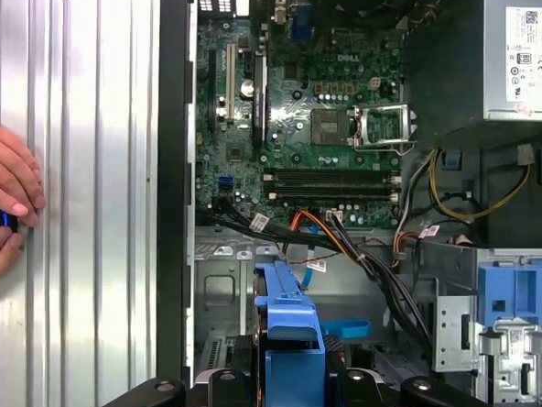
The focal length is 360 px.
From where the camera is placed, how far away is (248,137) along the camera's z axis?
0.43 metres

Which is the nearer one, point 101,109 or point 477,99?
point 477,99

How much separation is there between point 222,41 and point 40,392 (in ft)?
1.53

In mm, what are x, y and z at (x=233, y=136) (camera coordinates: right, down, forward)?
(-44, -78, 425)

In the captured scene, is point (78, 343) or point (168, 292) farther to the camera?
point (78, 343)

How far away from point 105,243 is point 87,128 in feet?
0.46

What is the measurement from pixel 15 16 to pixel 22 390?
446mm

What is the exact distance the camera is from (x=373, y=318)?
449 millimetres

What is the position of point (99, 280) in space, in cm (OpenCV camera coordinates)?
(-20.5, 9.2, 42.6)

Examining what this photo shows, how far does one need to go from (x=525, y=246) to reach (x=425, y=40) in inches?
9.44

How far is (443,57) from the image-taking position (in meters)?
0.36

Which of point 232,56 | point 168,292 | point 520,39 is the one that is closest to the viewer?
point 168,292

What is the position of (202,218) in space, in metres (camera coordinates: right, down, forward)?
(-0.074, 0.016, 0.392)

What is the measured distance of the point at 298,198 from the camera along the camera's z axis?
422 millimetres

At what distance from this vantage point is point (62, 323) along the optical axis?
0.42 meters

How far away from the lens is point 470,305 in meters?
0.29

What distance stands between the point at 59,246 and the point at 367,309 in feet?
1.25

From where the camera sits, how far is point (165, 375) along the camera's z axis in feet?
0.85

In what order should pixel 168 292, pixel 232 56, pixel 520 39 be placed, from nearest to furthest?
pixel 168 292, pixel 520 39, pixel 232 56

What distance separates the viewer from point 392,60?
0.44 metres

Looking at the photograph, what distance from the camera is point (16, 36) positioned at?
1.405 ft

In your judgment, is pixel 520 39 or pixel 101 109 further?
pixel 101 109

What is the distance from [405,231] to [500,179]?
0.394ft
